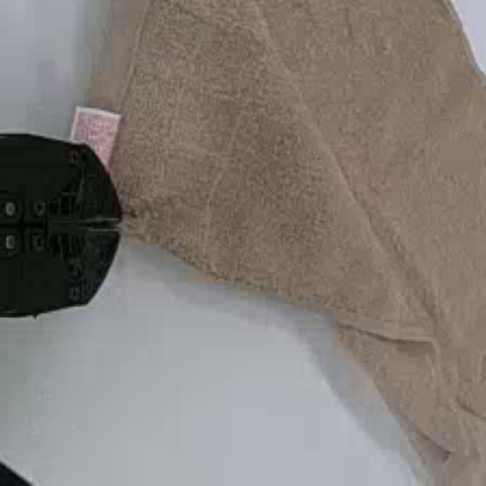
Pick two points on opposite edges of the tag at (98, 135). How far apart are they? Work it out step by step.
Actual size ≈ 1.8 cm
Edges: (72, 129), (116, 140)
Size in the image = √((116 - 72)² + (140 - 129)²) = 45 px
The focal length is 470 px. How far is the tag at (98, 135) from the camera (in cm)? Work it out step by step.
Depth = focal length · actual size / size in the image = 470 · 1.8 / 45 = 18.8 cm
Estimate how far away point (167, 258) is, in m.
0.227
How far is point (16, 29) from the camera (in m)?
0.181
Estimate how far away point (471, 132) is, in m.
0.348
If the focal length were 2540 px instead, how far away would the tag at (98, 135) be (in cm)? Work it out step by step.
Depth = focal length · actual size / size in the image = 2540 · 1.8 / 45 = 101.6 cm
